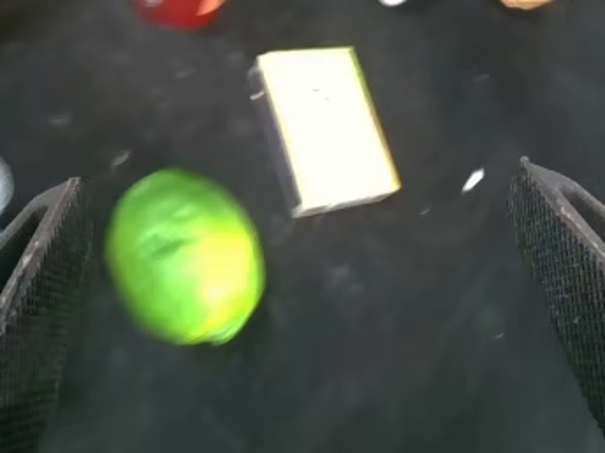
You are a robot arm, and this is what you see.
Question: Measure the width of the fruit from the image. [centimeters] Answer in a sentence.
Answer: The fruit is roughly 6.9 cm across.

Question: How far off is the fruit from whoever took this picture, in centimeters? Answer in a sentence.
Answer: The estimated depth of the fruit from the camera is 23.6 cm.

